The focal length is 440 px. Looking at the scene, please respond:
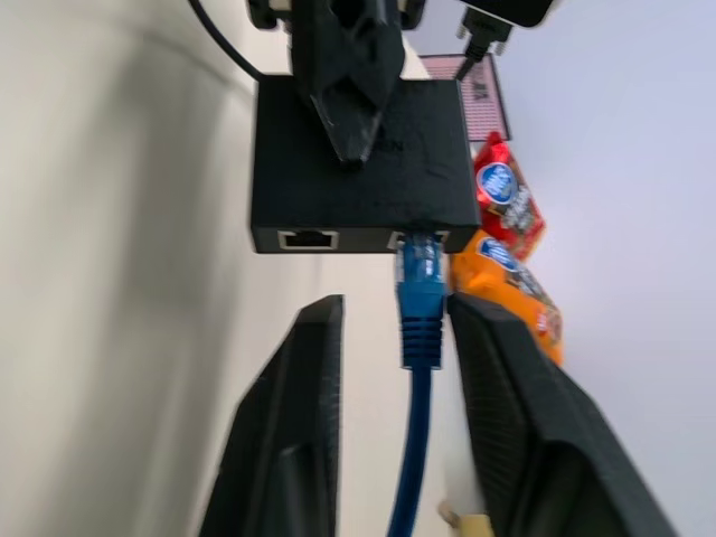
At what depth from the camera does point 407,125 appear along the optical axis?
11.7cm

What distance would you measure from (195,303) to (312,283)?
0.296 ft

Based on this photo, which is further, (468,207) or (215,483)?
(468,207)

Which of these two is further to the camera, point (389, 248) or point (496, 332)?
point (389, 248)

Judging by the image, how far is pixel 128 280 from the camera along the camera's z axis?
0.572 ft

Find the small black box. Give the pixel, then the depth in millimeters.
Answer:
(358,167), 113 millimeters

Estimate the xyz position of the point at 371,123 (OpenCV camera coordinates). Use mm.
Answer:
(5, -38, 115)

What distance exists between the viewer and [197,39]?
0.252 meters

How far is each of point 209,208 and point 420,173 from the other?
14.2 cm

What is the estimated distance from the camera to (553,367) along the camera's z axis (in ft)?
0.227

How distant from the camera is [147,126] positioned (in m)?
0.206

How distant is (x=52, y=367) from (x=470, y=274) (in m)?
0.394

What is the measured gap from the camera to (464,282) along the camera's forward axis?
18.26 inches

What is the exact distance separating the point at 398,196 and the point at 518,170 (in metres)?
0.547

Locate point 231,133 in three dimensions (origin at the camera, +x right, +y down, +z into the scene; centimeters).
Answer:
(-7.1, -7.8, 25.6)

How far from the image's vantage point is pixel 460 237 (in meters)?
0.115

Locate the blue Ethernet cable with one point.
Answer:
[421,336]

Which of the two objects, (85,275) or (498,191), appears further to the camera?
(498,191)

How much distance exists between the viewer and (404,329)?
107 mm
